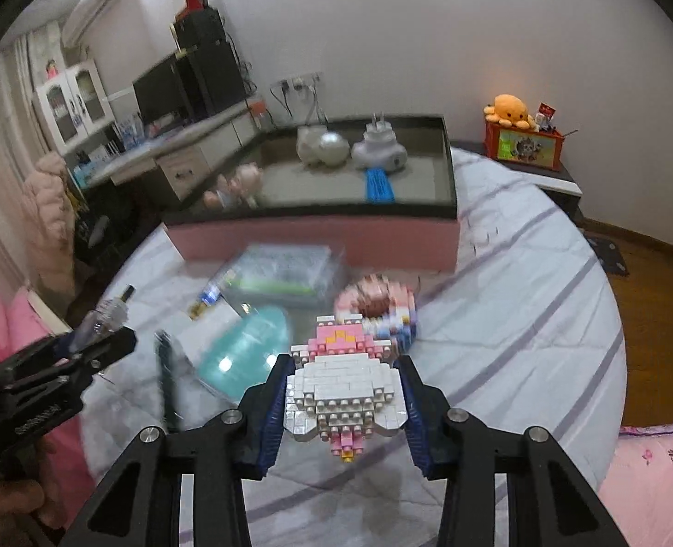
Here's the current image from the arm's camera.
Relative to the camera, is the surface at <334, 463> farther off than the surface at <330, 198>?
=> no
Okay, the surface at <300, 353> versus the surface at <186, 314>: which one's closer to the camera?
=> the surface at <300, 353>
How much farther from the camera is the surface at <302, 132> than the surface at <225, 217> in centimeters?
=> 11.8 centimeters
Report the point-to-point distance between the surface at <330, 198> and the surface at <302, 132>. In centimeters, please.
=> 12.1 centimeters
